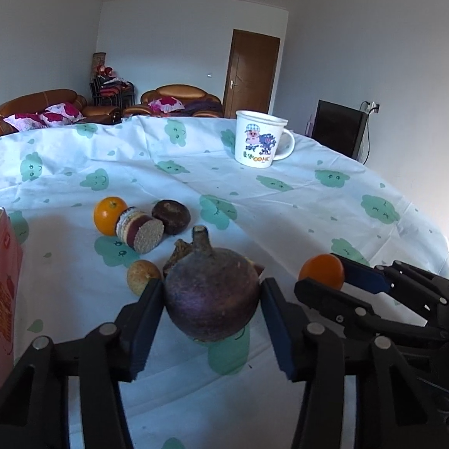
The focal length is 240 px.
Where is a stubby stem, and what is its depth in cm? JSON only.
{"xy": [202, 240], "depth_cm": 10.7}
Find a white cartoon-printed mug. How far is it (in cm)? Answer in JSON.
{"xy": [259, 139], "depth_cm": 40.1}
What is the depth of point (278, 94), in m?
3.70
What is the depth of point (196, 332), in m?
0.10
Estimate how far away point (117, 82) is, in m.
3.31
